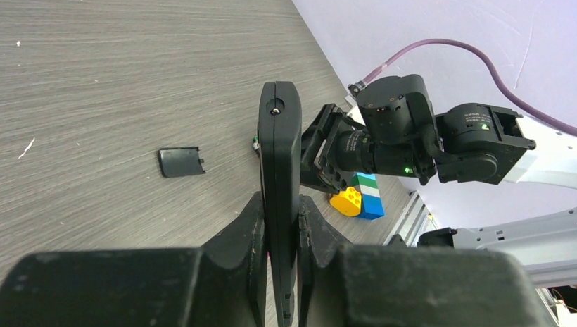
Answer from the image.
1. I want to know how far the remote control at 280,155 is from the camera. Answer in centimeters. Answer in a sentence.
Seen from the camera, the remote control at 280,155 lies at a depth of 8.9 centimeters.
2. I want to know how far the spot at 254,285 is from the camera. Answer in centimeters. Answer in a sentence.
Seen from the camera, the spot at 254,285 lies at a depth of 7.7 centimeters.
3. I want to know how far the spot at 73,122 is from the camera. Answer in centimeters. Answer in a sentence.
Seen from the camera, the spot at 73,122 lies at a depth of 32.3 centimeters.
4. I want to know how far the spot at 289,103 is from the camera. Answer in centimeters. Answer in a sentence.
Seen from the camera, the spot at 289,103 lies at a depth of 9.8 centimeters.
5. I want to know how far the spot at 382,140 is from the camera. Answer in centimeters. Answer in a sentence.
Seen from the camera, the spot at 382,140 lies at a depth of 33.6 centimeters.
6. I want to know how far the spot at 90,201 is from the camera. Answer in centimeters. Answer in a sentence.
Seen from the camera, the spot at 90,201 lies at a depth of 30.5 centimeters.
